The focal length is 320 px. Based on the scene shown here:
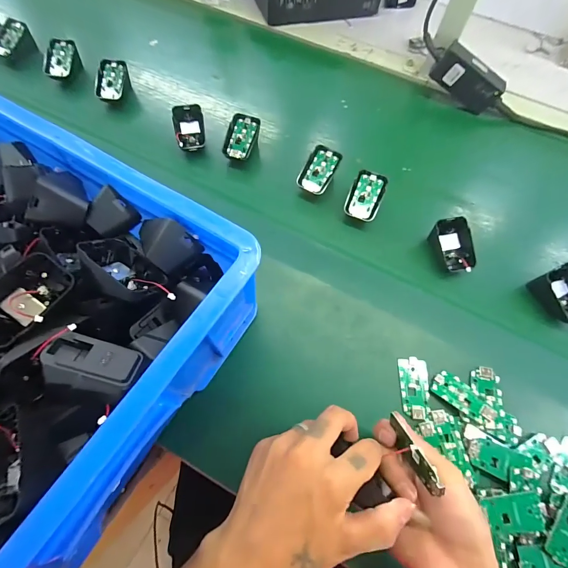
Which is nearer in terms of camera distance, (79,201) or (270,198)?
(79,201)

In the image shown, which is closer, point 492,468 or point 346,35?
point 492,468

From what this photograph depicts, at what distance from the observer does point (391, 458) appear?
10.12 inches

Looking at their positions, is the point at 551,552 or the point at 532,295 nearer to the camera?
the point at 551,552

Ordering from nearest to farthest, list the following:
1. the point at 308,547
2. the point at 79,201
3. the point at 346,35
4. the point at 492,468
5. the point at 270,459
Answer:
1. the point at 308,547
2. the point at 270,459
3. the point at 79,201
4. the point at 492,468
5. the point at 346,35

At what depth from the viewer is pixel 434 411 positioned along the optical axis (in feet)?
1.134

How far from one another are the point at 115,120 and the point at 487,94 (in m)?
0.622

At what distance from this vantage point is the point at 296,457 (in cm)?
22.3

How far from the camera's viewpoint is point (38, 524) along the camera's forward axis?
183 mm

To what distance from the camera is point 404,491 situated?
9.65 inches

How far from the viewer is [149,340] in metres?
0.269

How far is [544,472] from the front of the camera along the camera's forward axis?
32.3cm

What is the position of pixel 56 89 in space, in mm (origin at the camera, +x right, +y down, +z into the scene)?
(-395, -338, 553)

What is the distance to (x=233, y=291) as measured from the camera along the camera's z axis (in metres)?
0.248

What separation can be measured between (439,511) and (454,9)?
0.659 m

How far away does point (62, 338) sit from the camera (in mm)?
232

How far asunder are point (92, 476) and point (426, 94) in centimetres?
71.7

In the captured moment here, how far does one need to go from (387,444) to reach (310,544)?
103mm

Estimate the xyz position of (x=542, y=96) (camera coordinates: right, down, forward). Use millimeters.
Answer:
(478, -346, 587)

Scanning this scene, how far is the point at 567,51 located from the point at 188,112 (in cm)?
74.6

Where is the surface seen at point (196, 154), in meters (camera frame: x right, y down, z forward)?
(-0.139, -0.205, 0.504)

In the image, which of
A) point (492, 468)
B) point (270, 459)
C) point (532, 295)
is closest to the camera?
point (270, 459)

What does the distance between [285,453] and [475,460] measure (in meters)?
0.222
